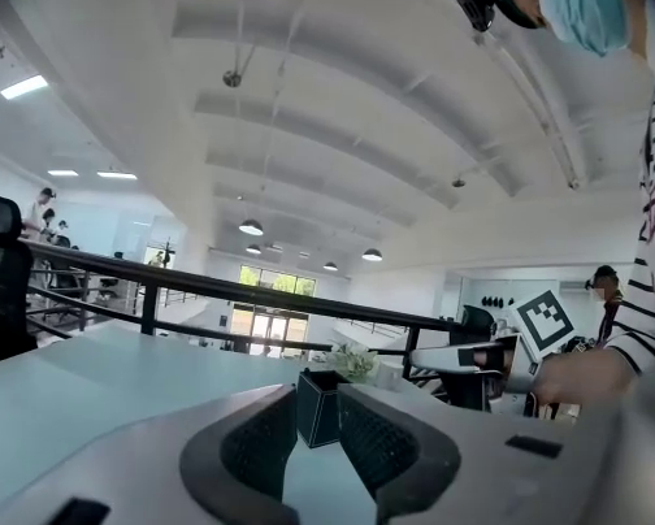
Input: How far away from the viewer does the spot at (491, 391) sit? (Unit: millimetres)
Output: 172 mm, roughly.
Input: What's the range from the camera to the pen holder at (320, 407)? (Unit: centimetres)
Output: Around 27.5 cm.
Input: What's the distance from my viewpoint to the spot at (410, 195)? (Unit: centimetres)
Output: Its depth is about 479.1 cm.
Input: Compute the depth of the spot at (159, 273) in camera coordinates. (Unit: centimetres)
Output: Somewhere near 66.2 cm.
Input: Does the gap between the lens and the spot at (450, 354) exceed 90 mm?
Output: yep
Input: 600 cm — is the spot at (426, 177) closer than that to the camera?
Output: yep
